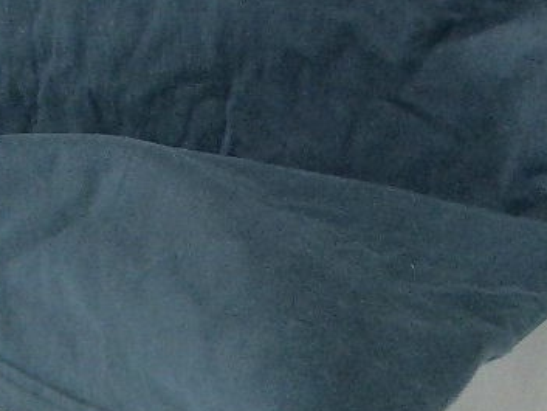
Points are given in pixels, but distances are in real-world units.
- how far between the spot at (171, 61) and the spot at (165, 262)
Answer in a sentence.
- The segment joining the spot at (171, 61) and the spot at (165, 262) has a length of 144 mm.
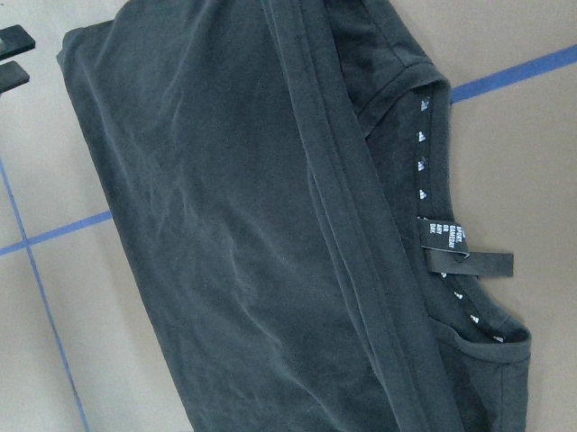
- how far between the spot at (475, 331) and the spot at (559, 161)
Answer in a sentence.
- The segment joining the spot at (475, 331) and the spot at (559, 161) has a length of 124 mm.
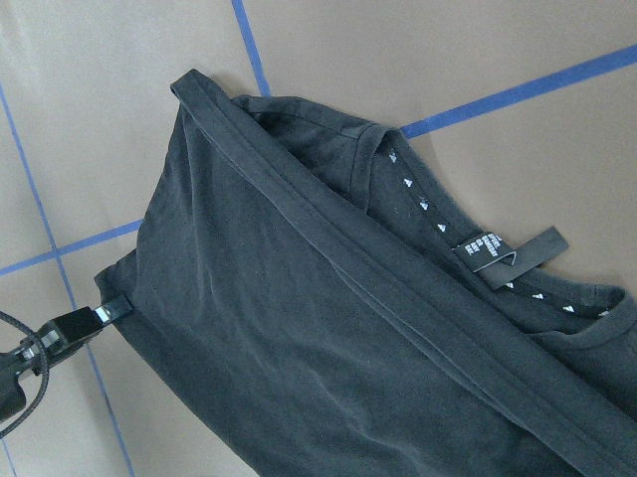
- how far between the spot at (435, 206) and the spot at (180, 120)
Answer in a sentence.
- The segment joining the spot at (435, 206) and the spot at (180, 120) has a length of 255 mm.
